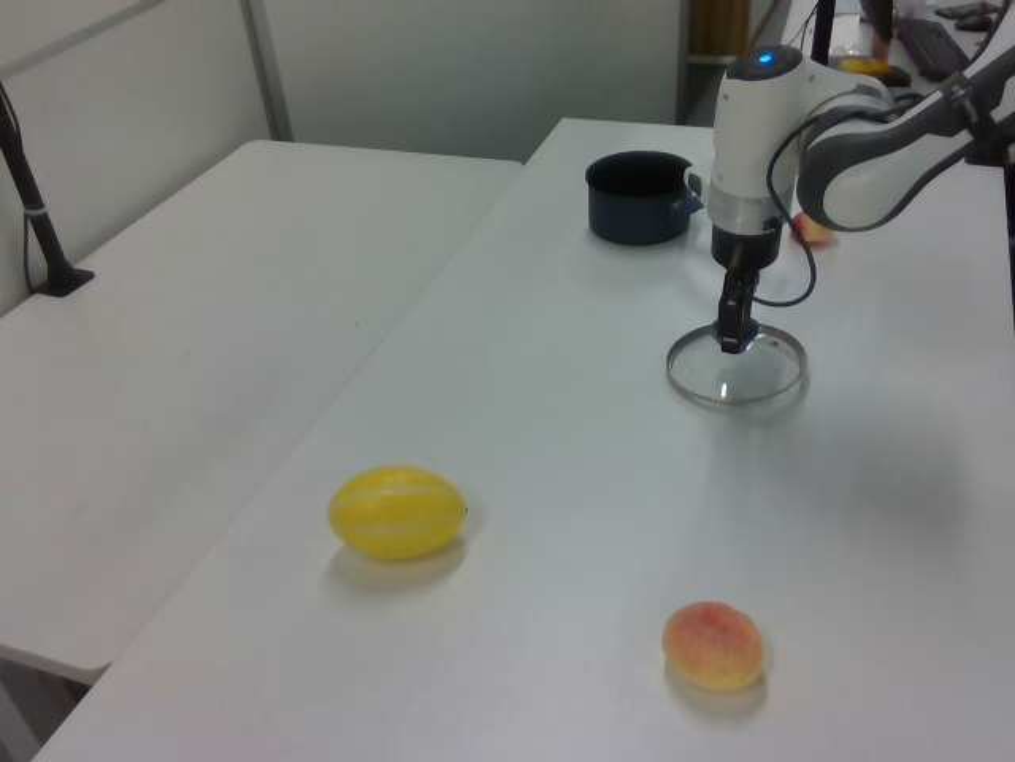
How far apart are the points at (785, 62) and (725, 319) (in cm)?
29.0
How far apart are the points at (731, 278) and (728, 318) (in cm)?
4.4
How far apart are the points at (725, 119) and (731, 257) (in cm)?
16.8
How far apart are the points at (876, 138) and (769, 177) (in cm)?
13.5
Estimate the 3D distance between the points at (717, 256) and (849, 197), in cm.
21.6
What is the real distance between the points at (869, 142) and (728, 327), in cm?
29.8
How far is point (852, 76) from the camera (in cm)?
95.3
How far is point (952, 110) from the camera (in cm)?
83.5
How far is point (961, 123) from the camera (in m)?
0.839
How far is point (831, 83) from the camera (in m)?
0.933
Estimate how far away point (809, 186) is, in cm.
90.1
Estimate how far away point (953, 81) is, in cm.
83.7
